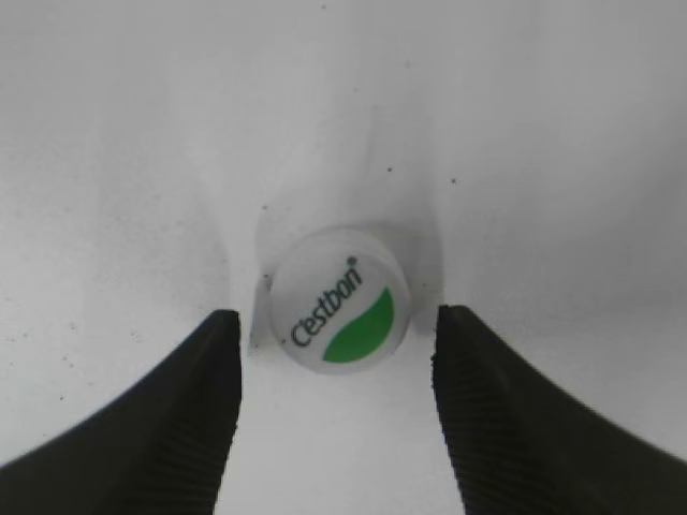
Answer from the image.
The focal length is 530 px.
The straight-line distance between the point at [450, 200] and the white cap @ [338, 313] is 3 cm.
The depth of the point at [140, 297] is 12 cm.
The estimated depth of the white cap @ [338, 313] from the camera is 11 cm.
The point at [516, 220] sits 11 cm from the camera.
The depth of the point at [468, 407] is 10 cm.
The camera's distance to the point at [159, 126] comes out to 11 cm.
